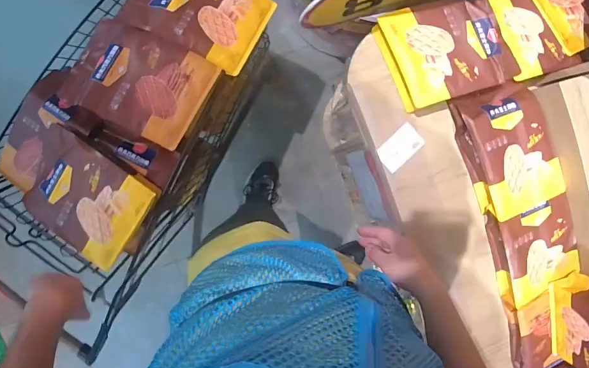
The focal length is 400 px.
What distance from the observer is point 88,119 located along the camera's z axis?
0.68 metres

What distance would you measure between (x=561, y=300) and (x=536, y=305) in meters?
0.06

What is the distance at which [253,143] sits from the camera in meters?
1.47

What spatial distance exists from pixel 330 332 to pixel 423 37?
0.55 m

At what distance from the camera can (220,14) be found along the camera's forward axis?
2.196 ft

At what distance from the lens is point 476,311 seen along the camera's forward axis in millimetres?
729

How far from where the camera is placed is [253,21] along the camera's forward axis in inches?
27.75

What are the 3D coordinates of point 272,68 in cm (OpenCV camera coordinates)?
(-7.7, -44.5, 145.7)

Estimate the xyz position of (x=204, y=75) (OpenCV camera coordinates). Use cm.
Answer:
(-15.6, -19.9, 67.8)

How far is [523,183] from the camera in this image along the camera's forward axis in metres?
0.65

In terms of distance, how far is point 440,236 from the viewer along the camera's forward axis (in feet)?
2.37

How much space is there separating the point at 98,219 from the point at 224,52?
1.221 feet

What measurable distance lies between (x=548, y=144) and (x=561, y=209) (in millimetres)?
131

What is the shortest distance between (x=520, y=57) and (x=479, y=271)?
435 mm

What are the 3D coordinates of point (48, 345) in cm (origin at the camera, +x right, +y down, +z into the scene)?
(-29.3, 17.8, 37.1)

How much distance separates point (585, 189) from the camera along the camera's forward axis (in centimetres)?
58.9

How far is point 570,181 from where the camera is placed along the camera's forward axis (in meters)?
0.64
